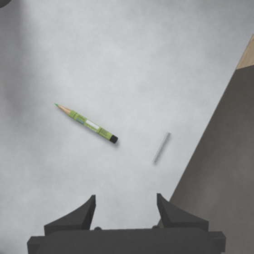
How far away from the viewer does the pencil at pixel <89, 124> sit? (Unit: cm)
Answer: 21.9
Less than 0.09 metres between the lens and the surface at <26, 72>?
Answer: Nope
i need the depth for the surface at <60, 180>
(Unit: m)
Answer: 0.241
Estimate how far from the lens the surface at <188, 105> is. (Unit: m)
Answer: 0.225
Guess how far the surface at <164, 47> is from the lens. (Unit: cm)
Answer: 21.4
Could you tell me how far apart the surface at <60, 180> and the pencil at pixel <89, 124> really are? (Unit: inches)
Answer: 3.6
